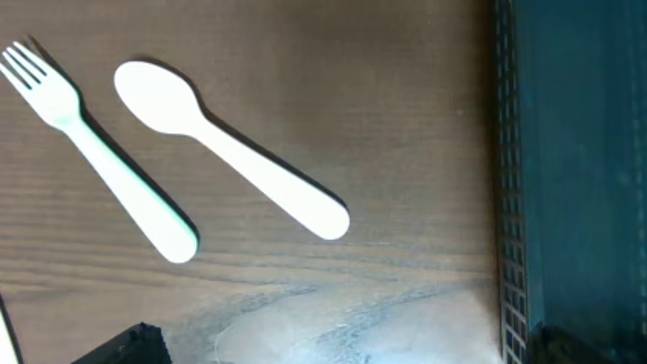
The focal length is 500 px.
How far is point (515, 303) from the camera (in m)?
0.250
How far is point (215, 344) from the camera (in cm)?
29.2
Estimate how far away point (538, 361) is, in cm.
8.9
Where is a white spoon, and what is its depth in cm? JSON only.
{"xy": [158, 97], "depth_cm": 29.4}
